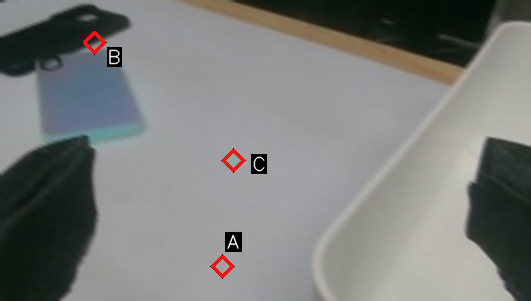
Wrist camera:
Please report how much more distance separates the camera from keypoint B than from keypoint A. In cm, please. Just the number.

22.4

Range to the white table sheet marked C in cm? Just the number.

31.9

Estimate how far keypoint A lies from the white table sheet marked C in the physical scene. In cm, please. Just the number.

9.4

